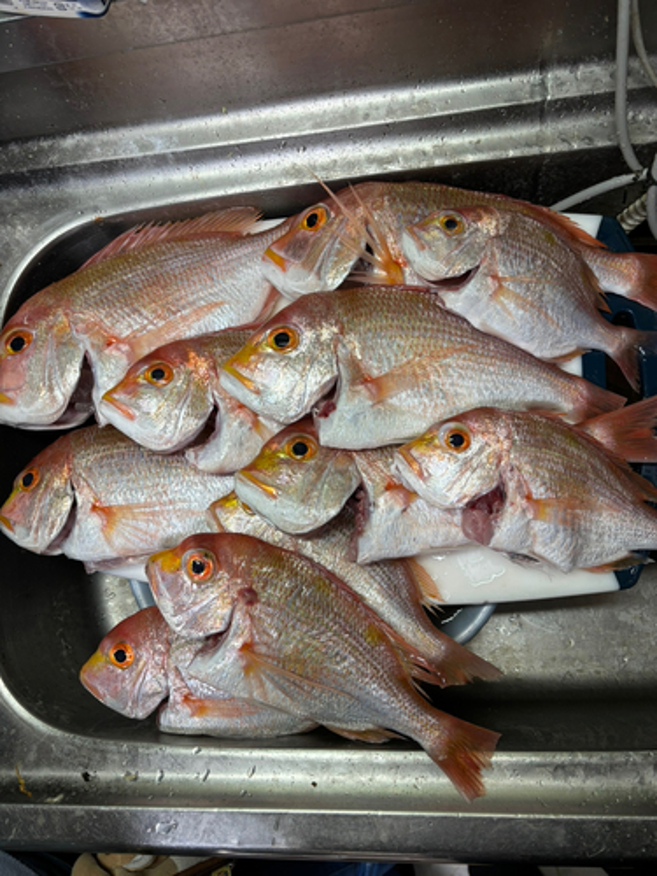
| closest to lens, the pink fish at <307, 649> or the fish dorsal fin at <179, 232> | pink fish |
| depth at the fish tail fin at <461, 752> (cm) | 55.1 |
| line length the pink fish at <307, 649> to the fish tail fin at <461, 752> (cm) | 13.3 |
| the spot at pixel <181, 70> camera depth (cm) | 65.4 |
| estimated depth of the fish head at <286, 361> (cm) | 53.7 |
